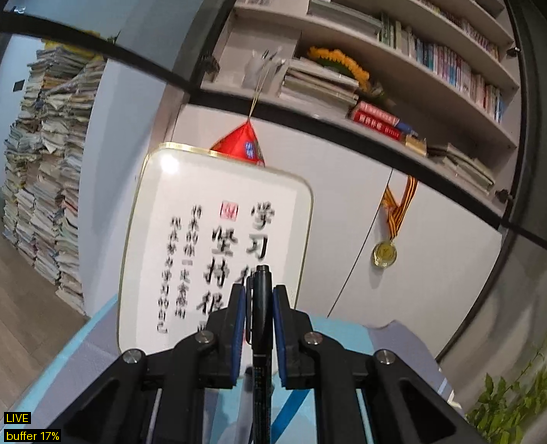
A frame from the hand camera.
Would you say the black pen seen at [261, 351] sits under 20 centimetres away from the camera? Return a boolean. True
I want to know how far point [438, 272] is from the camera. ~55 centimetres.
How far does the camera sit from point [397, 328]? ~43 centimetres.
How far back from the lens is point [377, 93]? ~57 centimetres.
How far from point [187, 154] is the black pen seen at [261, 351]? ~20 centimetres.
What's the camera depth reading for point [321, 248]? ~55 centimetres.
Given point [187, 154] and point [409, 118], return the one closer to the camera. Point [187, 154].
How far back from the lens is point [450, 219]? ~51 centimetres.
